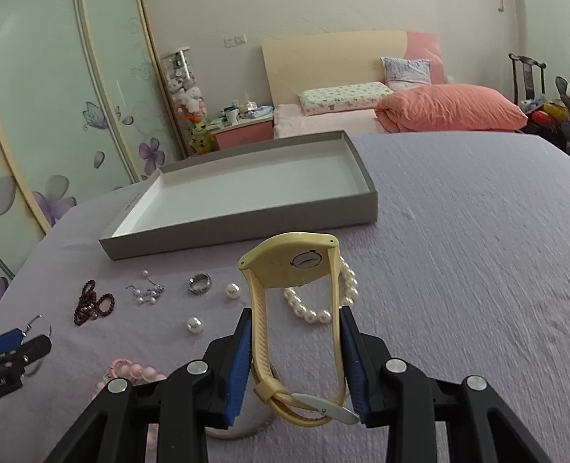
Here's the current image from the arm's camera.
What's the depth to the pale yellow watch at pixel (297, 313)?
a) 19.0 centimeters
b) 39.7 centimeters
c) 27.5 centimeters
-> a
Can you tell how far pixel (327, 359) is from the camera?
a) 4.6 centimeters
b) 30.0 centimeters
c) 8.6 centimeters
d) 16.1 centimeters
-> d
Can you tell me which is farther away, pixel (371, 158) or pixel (426, 92)?
a) pixel (371, 158)
b) pixel (426, 92)
-> b
